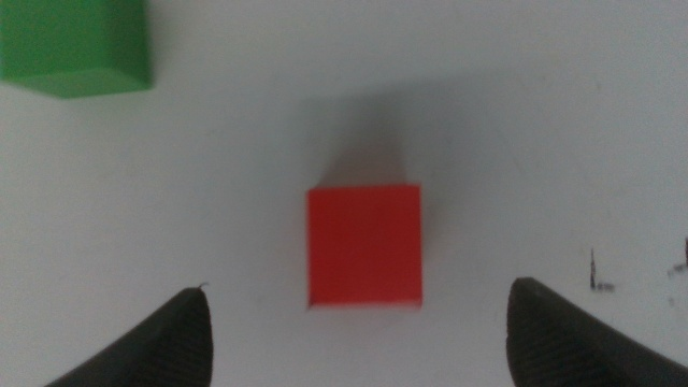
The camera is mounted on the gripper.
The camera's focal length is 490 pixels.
Exercise: find the lateral displacement from the fingertips to the green cube at (72, 41). Answer in centimetres.
left 12.1
What's the tool-frame vertical offset between the gripper's line and the green cube at (72, 41) (centimetres)?
up 5.8
I'd like the distance from the camera to the green cube at (72, 41). Answer in centimetres. Just the number.
21.2
